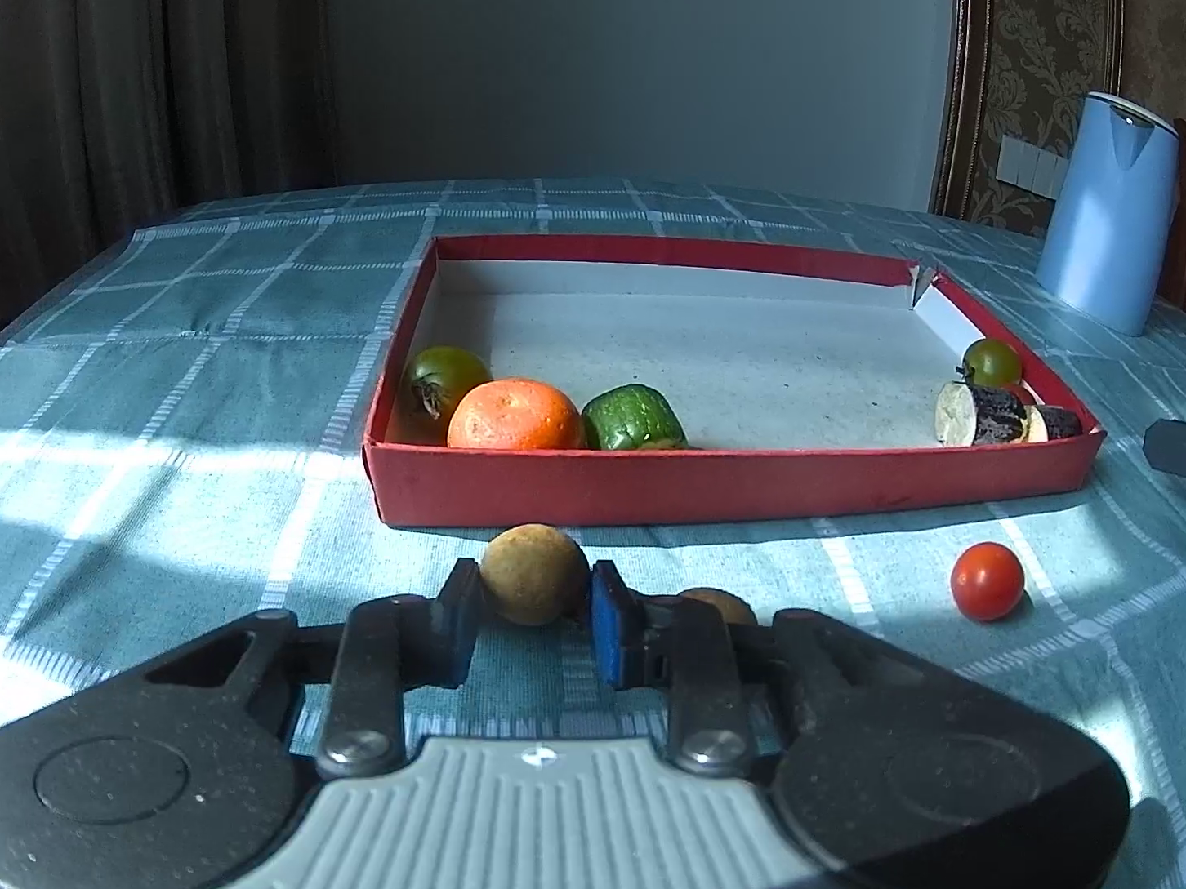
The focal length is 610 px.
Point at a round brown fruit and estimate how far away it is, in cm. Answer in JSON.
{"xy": [535, 574], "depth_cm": 13.8}
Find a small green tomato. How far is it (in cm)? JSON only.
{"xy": [993, 362], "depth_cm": 24.7}
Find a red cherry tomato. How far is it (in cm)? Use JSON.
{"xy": [987, 580], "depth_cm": 14.8}
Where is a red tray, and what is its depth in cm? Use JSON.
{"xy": [717, 480], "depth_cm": 18.1}
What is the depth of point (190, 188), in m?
0.81
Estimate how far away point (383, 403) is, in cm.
19.7
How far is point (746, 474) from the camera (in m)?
0.18
